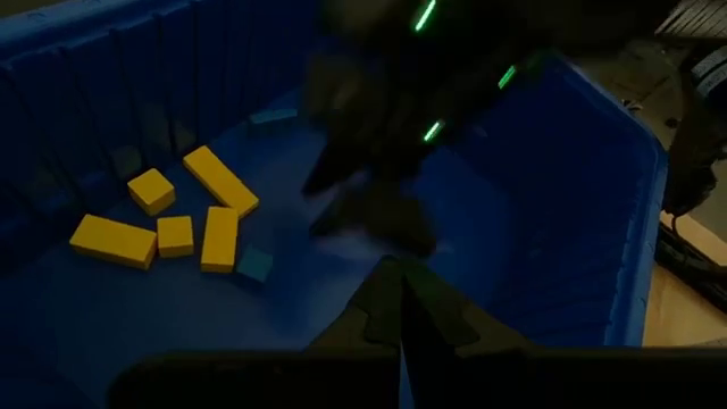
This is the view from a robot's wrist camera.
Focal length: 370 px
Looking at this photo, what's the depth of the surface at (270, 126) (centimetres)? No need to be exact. 45cm
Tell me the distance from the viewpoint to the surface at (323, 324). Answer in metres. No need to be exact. 0.37m
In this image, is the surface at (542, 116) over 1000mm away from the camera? no
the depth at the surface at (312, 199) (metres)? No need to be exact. 0.43m
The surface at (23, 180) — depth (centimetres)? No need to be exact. 25cm
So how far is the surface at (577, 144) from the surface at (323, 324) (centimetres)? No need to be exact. 36cm
